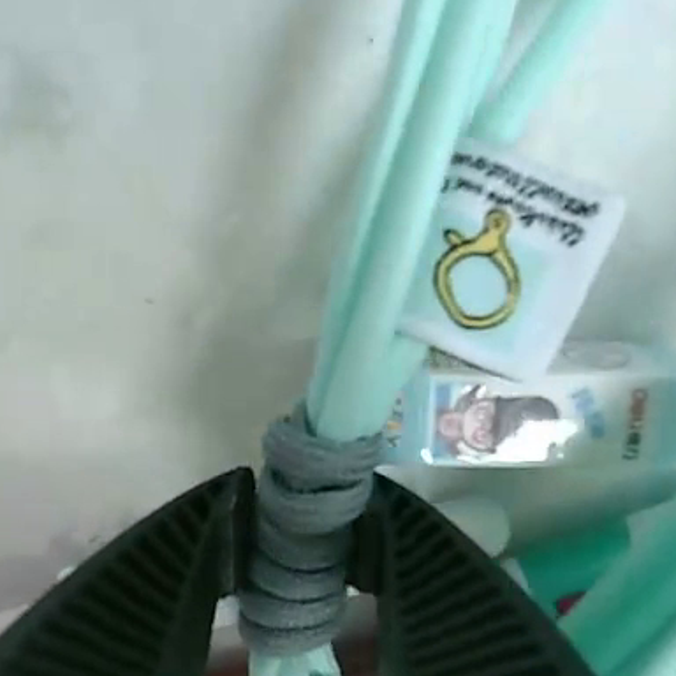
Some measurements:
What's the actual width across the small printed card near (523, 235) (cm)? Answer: Somewhere near 2.3 centimeters.
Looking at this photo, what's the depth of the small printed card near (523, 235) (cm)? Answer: Looks like 11.2 centimeters.
